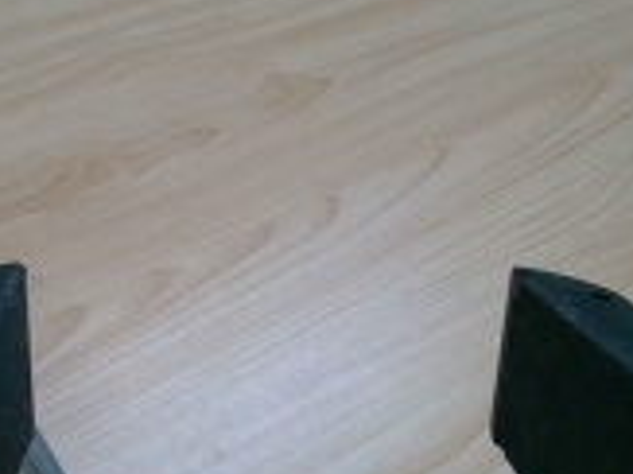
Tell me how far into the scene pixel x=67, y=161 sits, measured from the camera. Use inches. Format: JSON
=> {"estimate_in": 13}
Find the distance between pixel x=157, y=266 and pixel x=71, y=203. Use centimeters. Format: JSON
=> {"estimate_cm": 4}
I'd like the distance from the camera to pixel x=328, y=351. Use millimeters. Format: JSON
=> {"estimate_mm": 305}
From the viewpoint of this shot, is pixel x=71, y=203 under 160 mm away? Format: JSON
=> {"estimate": false}
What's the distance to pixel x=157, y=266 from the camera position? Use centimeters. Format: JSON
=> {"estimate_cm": 31}
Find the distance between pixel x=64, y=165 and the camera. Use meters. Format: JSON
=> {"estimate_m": 0.34}
